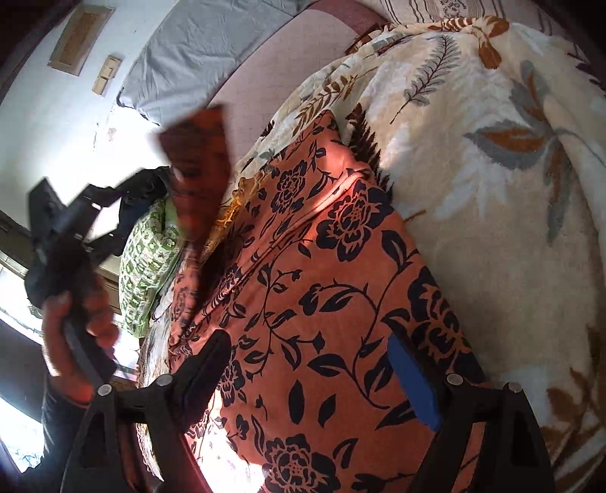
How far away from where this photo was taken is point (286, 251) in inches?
8.71

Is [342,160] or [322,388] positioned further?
[342,160]

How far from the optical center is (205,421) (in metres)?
0.228

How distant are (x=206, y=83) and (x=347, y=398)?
2.485 feet

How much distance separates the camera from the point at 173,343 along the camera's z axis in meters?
0.379

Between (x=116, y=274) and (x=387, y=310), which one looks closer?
(x=387, y=310)

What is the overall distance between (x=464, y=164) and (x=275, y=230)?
0.644ft

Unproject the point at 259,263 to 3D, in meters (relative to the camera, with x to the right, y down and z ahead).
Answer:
(-0.056, -0.004, 0.266)

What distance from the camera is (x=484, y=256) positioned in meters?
0.101

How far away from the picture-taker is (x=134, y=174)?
568 mm

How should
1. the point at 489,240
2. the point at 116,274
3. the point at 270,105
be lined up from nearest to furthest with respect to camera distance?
the point at 489,240 < the point at 270,105 < the point at 116,274

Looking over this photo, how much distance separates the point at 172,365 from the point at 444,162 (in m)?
0.510

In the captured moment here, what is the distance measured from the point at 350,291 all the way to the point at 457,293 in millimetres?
73

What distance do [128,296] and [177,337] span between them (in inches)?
16.72

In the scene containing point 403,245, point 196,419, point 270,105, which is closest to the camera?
point 196,419

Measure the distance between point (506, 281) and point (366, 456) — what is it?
0.121m

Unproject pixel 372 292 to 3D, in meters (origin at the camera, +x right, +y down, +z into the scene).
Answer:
(0.042, 0.016, 0.145)

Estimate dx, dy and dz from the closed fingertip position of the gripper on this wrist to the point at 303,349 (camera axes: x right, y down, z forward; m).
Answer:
(-0.004, 0.026, 0.039)

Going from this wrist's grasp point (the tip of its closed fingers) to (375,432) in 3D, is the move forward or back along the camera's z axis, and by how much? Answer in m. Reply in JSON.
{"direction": "back", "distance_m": 0.028}

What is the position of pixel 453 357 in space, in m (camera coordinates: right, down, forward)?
(0.070, 0.044, 0.091)

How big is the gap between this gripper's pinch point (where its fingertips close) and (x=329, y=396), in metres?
0.050

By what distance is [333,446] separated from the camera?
113mm

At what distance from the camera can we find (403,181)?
0.168 m

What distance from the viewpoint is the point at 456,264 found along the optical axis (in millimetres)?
115

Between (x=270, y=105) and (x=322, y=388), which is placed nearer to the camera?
(x=322, y=388)

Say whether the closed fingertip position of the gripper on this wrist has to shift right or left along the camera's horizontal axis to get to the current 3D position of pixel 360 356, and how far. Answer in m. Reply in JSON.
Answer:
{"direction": "right", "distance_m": 0.032}

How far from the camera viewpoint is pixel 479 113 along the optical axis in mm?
122
